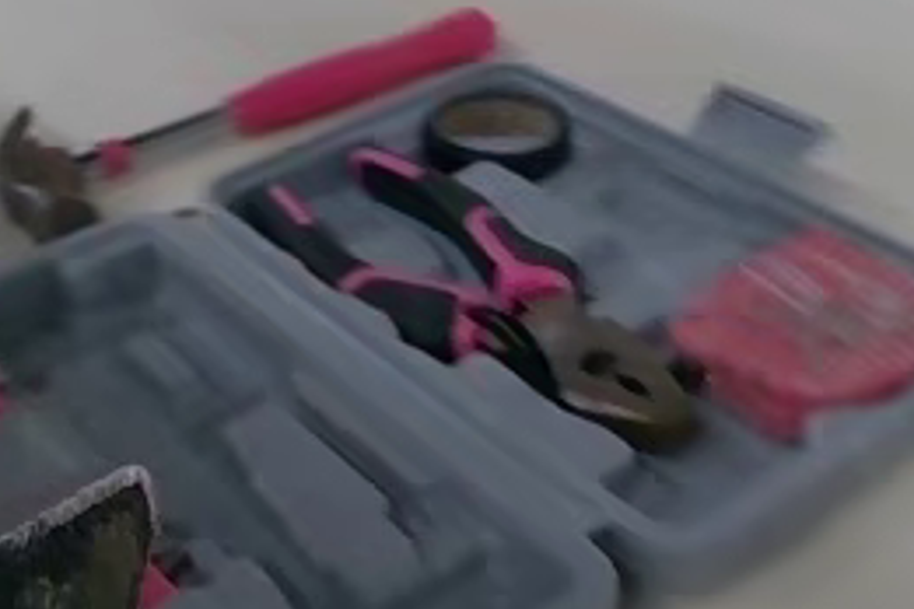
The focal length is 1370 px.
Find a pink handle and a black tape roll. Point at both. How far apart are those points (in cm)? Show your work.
Pink handle: pixel (372, 68), depth: about 45.9 cm
Black tape roll: pixel (492, 127), depth: about 40.8 cm
Gap across the image: about 5.0 cm
Depth gap = 45.9 - 40.8 = 5.1 cm
Straight-line distance = sqrt(gap across the image^2 + depth gap^2) = sqrt(5.0^2 + 5.1^2) = 7.1 cm
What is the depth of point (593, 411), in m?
0.306
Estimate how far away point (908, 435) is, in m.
0.302
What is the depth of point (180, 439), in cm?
32.2
